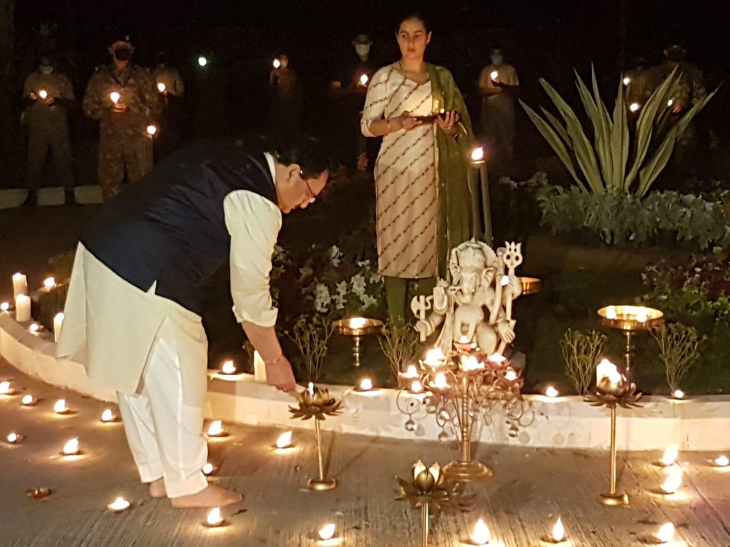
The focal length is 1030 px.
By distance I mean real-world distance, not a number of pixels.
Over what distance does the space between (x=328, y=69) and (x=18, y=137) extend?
486 cm

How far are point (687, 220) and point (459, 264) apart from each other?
13.4 ft

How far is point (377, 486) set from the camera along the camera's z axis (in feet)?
14.0

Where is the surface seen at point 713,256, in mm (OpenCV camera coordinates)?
(2506, -125, 7402)

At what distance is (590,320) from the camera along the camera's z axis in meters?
6.30

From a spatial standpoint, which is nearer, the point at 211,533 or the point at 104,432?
the point at 211,533

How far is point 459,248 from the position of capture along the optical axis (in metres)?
4.77

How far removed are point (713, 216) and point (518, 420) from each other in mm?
4343

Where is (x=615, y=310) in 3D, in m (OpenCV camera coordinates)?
(1.31, 0.20, 5.40)

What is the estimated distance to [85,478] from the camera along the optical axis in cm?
442

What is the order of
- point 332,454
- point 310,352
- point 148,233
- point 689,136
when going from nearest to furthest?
point 148,233 → point 332,454 → point 310,352 → point 689,136

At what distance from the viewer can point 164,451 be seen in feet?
12.8

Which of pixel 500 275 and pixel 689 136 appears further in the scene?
pixel 689 136

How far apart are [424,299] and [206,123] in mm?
11314

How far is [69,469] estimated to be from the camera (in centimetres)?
453

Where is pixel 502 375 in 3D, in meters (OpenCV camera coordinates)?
(0.58, 0.43, 4.32)

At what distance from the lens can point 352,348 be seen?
5.85 meters

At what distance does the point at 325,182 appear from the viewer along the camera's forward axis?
3.96 meters

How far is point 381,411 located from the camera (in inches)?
191

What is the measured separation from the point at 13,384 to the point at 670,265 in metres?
4.50

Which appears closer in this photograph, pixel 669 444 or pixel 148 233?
pixel 148 233

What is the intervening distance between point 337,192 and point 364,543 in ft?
22.4

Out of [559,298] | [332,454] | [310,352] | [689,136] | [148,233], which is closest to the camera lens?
[148,233]
